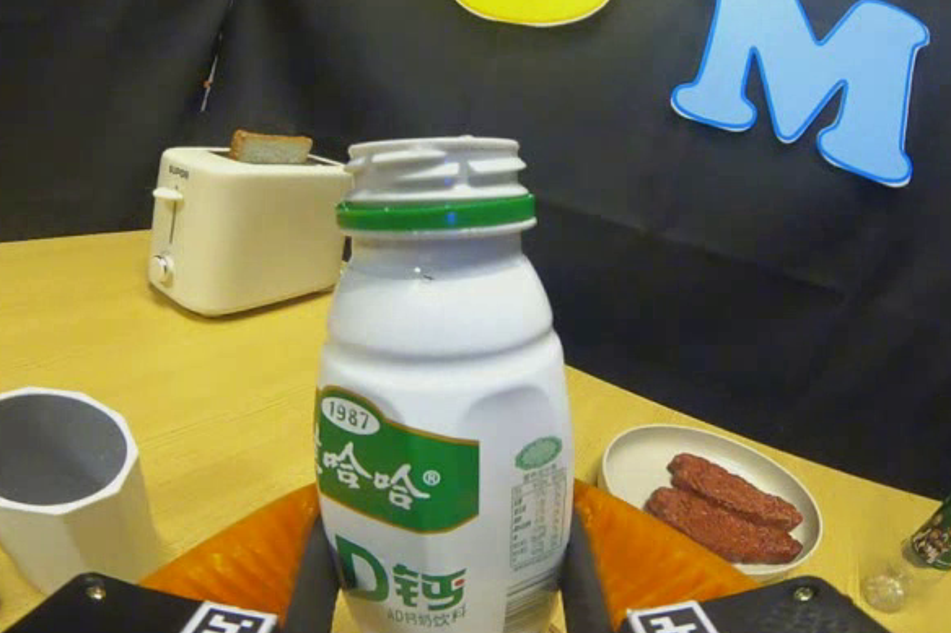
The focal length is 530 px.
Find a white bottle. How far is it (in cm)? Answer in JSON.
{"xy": [445, 352], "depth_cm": 8.7}
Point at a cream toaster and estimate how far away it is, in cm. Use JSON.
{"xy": [241, 230], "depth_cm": 53.9}
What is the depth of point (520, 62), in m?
0.78
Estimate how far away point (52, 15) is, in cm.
67.3
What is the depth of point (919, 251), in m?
0.53
